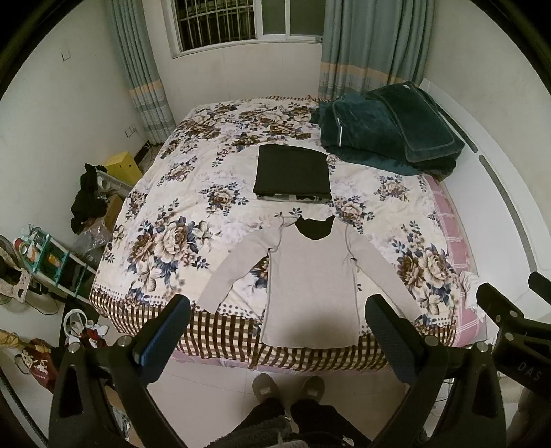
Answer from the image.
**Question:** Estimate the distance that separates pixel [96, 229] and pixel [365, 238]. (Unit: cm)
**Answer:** approximately 171.2 cm

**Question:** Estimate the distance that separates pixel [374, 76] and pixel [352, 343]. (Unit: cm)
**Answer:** approximately 186.0 cm

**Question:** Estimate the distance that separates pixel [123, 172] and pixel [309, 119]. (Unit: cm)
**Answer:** approximately 158.1 cm

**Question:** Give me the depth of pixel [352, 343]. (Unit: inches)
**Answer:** approximately 22.8 in

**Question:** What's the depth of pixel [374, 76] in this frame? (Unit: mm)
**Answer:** approximately 1246 mm

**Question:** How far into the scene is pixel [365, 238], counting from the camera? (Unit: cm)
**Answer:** approximately 78.8 cm

